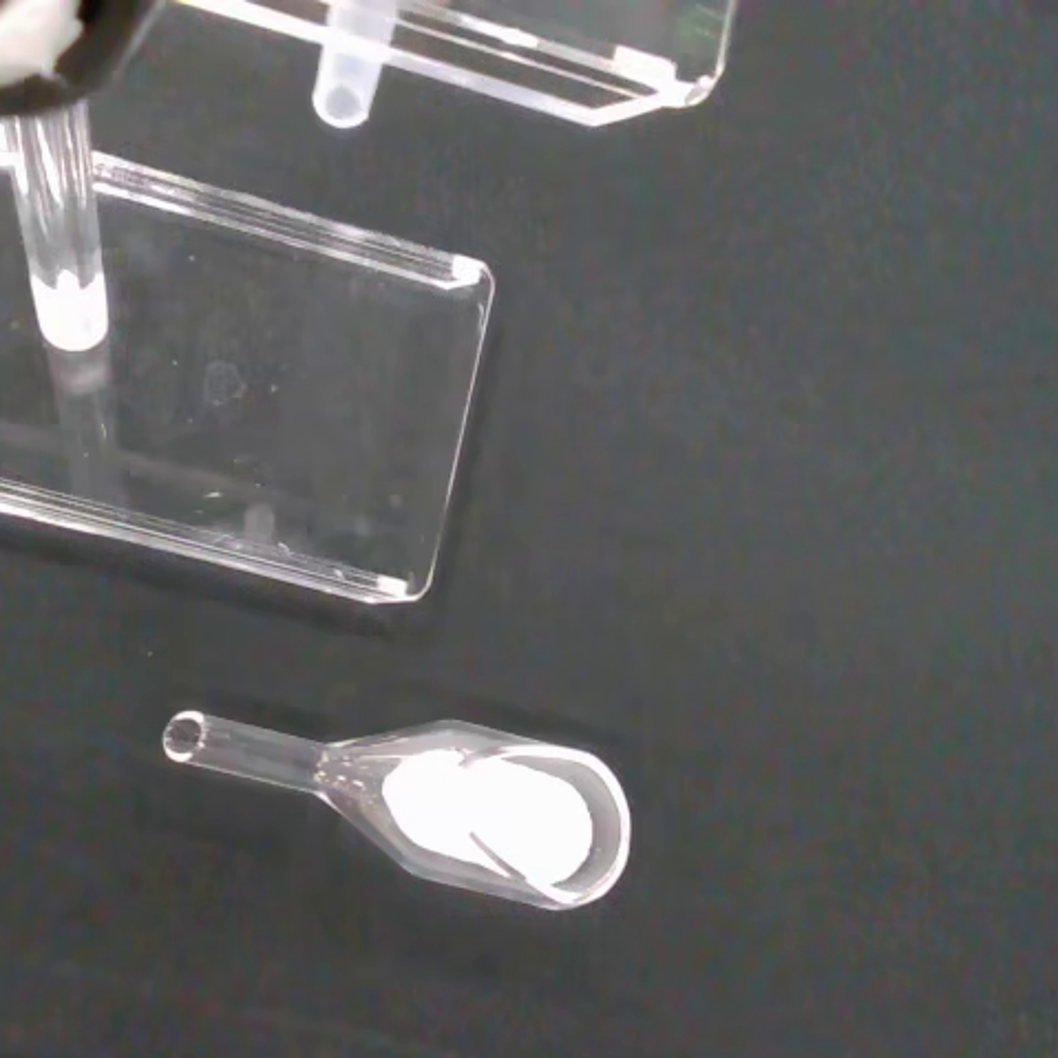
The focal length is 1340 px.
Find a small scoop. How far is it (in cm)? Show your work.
Pixel: (469, 807)
Endpoints: (165, 732), (630, 846)
Span in the image = sqrt((630 - 165)^2 + (846 - 732)^2) = 479 px
Real span: about 10.9 cm
Depth = focal length * real span / span in the image = 1340 * 10.9 / 479 = 30.5 cm
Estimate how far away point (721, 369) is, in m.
0.368
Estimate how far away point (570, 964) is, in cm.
31.0
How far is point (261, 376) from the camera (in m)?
0.342
